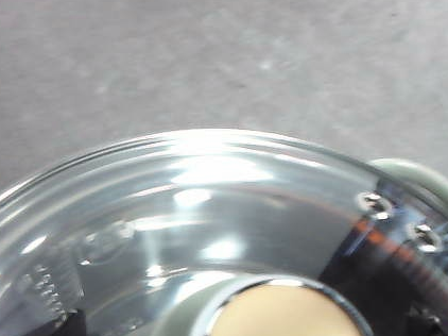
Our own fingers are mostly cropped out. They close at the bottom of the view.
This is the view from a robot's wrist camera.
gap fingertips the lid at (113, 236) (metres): 0.10
